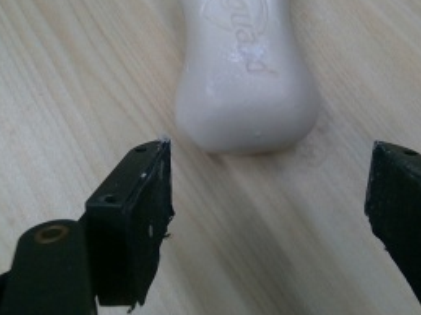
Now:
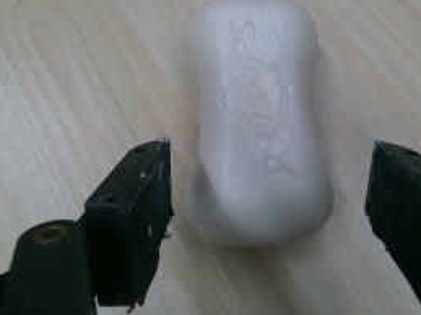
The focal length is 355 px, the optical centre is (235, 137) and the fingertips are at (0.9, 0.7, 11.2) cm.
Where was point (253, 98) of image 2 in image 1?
[233, 9]
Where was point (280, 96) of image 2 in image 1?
[259, 6]
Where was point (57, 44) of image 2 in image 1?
out of view
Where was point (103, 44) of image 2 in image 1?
out of view
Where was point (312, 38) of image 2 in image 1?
out of view
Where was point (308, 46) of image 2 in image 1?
out of view
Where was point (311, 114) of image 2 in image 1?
[291, 26]
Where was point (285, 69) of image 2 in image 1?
out of view
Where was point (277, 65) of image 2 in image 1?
out of view
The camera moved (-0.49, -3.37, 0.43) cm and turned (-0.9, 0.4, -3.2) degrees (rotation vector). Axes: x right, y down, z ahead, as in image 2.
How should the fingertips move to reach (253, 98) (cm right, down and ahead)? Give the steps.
Match in image 1: (233, 9)
Lens distortion: small
With the camera's turn undone = (233, 9) rotated by (0.9, -0.4, 3.2) degrees = (238, 3)
Shift in y = 3 − 98 = -95 px
Pixels from centre = 3 − 137 = -134 px
Depth = (focal length × move down − pixels from centre × move ahead) / shift = (355 × (-3.37) − (-134) × 0.43) / (-95) = (-1196.35 − (-57.62)) / (-95) = -1138.73 / (-95) = 12.0 cm
Right of the camera = (x − centre x) × depth / focal length = (253 − 235) × 12.0 / 355 = 0.6 cm
Down from the camera = (y − centre y) × depth / focal length = (98 − 137) × 12.0 / 355 = -1.3 cm
Offset = (right, down, depth) − fingertips = (0.6, -1.3, 12.0) − (0.9, 0.7, 11.2) = (-0.3, -2.0, 0.8) cm
If I closed now, would that point be between the fingertips? maybe
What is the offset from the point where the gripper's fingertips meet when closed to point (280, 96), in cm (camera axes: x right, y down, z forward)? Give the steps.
Match in image 1: (259, 6)
Lens distortion: small
With the camera's turn undone = (259, 6) rotated by (0.9, -0.4, 3.2) degrees = (264, 1)
Shift in y = 1 − 96 = -95 px
Pixels from centre = 1 − 137 = -136 px
Depth = (focal length × move down − pixels from centre × move ahead) / shift = (355 × (-3.37) − (-136) × 0.43) / (-95) = (-1196.35 − (-58.48)) / (-95) = -1137.87 / (-95) = 12.0 cm
Right of the camera = (x − centre x) × depth / focal length = (280 − 235) × 12.0 / 355 = 1.5 cm
Down from the camera = (y − centre y) × depth / focal length = (96 − 137) × 12.0 / 355 = -1.4 cm
Offset = (right, down, depth) − fingertips = (1.5, -1.4, 12.0) − (0.9, 0.7, 11.2) = (0.6, -2.1, 0.8) cm
If I closed now, would that point be between the fingertips? maybe
